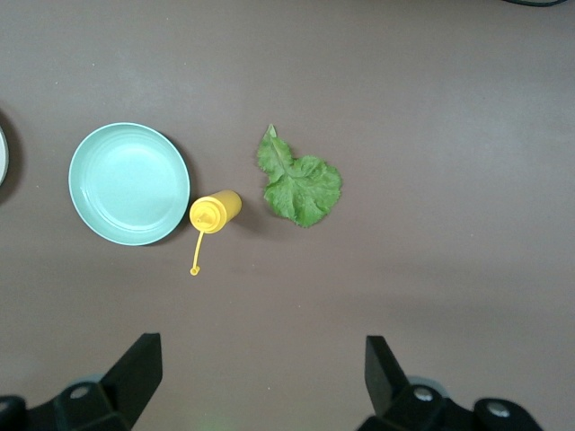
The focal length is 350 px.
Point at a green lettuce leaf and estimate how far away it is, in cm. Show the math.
Pixel: (300, 185)
Edge pixels: (257, 158), (331, 208)
Span in pixels = √((331 − 257)² + (208 − 158)²) = 89 px
Physical span ≈ 14.4 cm
Distance from the camera = focal length × physical span / span in pixels = 350 × 14.4 / 89 = 56.6 cm
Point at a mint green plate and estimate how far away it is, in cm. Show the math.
Pixel: (129, 185)
Edge pixels: (68, 184), (190, 184)
Span in pixels = 190 − 68 = 122 px
Physical span ≈ 19.8 cm
Distance from the camera = focal length × physical span / span in pixels = 350 × 19.8 / 122 = 56.8 cm
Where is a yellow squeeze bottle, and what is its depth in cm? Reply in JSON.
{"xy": [215, 212], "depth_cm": 43.1}
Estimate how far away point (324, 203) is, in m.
0.569
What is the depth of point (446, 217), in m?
0.572
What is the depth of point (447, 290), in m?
0.593
